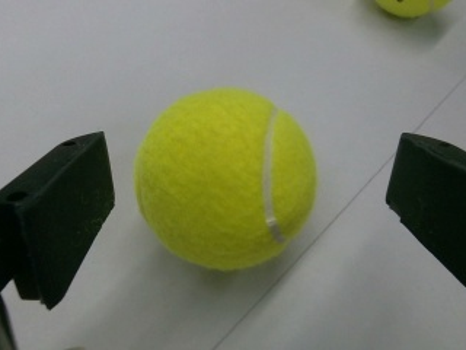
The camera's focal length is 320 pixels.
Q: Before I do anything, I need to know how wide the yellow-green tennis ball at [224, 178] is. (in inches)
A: 2.3
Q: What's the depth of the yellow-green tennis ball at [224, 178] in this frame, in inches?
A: 3.5
